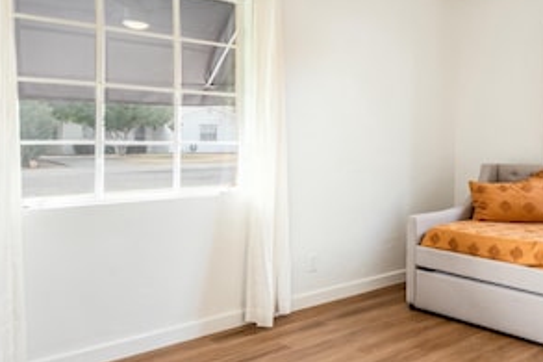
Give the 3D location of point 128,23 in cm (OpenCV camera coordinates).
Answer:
(-78, -90, 319)

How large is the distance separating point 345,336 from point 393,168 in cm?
158

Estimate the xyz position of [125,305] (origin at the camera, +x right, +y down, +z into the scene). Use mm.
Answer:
(-767, 665, 3207)

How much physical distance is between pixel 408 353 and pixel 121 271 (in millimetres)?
1652

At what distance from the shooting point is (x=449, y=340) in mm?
3223

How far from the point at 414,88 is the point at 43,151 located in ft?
9.38

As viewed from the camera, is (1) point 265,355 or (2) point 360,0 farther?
(2) point 360,0

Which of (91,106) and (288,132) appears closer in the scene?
(91,106)

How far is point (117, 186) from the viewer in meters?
3.23

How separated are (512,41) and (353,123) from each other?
1.61 metres

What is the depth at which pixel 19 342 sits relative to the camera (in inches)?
112

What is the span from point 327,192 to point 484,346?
1.52 meters

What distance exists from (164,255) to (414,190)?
7.37 feet

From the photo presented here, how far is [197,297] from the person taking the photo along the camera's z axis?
11.3 feet

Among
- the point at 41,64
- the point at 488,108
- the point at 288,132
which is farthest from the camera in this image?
the point at 488,108

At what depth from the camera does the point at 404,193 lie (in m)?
4.50

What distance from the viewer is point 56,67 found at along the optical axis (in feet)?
9.84

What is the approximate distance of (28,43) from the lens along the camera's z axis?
293 centimetres

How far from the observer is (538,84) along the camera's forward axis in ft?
13.5

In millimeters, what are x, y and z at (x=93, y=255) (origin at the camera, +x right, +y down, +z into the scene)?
(-902, 376, 3089)

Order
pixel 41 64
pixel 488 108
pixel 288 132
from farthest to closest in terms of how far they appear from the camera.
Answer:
1. pixel 488 108
2. pixel 288 132
3. pixel 41 64

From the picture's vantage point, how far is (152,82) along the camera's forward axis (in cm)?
328

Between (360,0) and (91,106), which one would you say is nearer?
(91,106)
